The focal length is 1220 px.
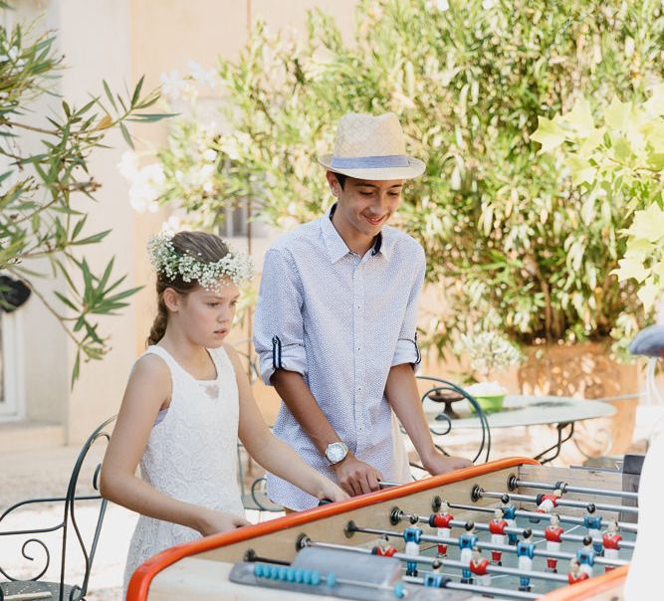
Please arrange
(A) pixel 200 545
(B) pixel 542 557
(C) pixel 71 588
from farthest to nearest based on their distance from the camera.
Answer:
(C) pixel 71 588
(B) pixel 542 557
(A) pixel 200 545

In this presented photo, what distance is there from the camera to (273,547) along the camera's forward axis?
2.37m

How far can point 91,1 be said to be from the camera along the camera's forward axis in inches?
412

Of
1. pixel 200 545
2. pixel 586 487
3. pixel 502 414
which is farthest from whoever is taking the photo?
pixel 502 414

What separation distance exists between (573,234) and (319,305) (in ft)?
15.6

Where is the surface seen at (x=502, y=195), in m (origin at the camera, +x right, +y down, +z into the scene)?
(1.11, -0.68, 7.94)

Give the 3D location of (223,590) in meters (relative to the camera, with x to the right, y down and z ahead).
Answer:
(-0.18, 0.48, 2.00)

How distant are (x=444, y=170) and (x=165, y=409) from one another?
540cm

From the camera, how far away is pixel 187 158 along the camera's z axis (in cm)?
922

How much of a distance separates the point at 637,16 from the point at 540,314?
210cm

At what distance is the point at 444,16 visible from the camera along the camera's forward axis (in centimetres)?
827

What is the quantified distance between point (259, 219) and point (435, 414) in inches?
121

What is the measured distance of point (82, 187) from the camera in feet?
8.59

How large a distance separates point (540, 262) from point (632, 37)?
1.61 metres

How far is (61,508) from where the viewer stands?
8070mm

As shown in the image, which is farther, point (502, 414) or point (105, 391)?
point (105, 391)

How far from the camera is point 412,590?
6.43ft

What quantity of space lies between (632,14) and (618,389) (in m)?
2.53

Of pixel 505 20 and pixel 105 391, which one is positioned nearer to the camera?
pixel 505 20

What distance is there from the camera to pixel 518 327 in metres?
8.42

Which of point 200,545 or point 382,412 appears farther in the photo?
point 382,412

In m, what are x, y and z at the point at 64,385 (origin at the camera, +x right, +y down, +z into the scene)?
(-2.24, 0.71, 10.20)

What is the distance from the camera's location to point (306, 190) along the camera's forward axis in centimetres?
962
